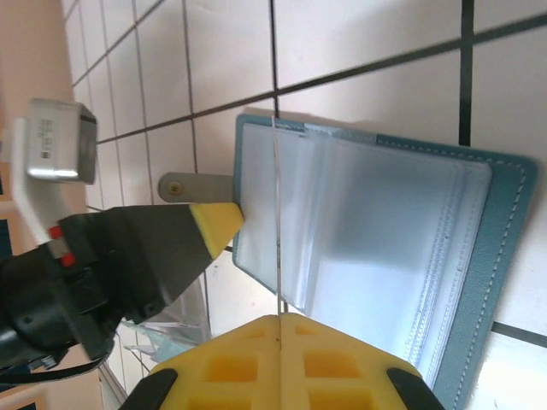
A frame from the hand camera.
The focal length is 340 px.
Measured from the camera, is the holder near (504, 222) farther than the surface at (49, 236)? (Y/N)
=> N.
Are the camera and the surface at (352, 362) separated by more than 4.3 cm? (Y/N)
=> Y.
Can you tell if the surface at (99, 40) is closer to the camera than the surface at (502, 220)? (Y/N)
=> N.
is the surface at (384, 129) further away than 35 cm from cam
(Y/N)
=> N.
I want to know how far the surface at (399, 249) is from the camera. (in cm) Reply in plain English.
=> It's about 14 cm away.
